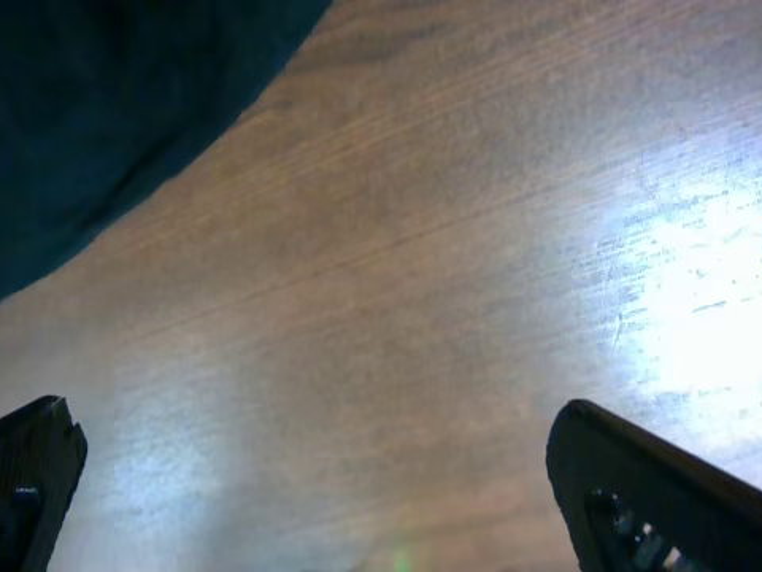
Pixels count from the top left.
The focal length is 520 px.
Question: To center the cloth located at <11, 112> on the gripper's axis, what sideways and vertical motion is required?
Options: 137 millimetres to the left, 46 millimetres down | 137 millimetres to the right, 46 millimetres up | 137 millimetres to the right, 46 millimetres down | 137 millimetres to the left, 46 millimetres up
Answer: 137 millimetres to the left, 46 millimetres up

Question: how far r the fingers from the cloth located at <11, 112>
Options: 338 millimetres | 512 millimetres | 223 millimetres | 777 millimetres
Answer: 223 millimetres

